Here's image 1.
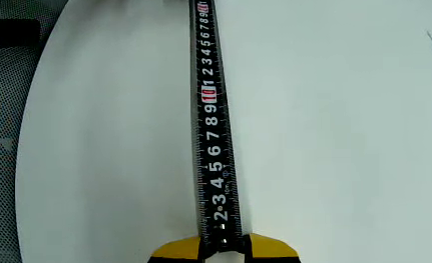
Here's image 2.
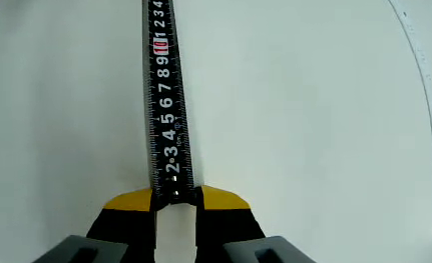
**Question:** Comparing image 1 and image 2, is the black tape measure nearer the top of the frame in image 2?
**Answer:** Yes

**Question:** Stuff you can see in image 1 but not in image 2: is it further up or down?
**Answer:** Up

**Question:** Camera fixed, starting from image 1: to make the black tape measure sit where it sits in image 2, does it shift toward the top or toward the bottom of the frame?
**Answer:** Toward the top

